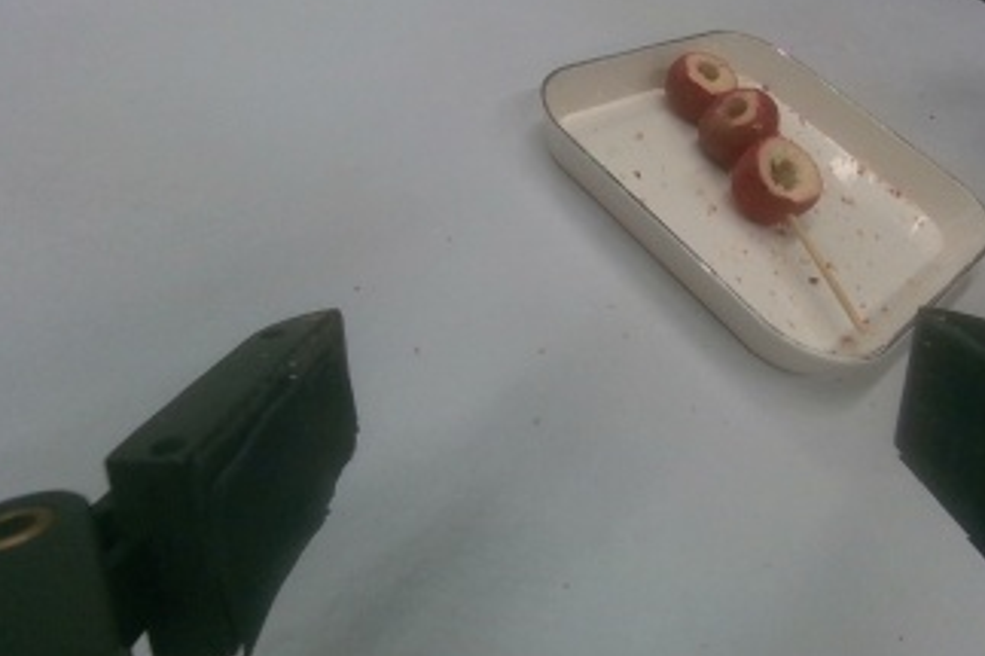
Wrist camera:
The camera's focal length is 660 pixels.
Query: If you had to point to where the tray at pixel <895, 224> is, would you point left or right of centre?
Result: right
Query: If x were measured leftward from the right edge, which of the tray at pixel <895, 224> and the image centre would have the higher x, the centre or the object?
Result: the centre
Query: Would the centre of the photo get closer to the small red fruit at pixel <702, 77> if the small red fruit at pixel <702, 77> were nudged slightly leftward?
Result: yes
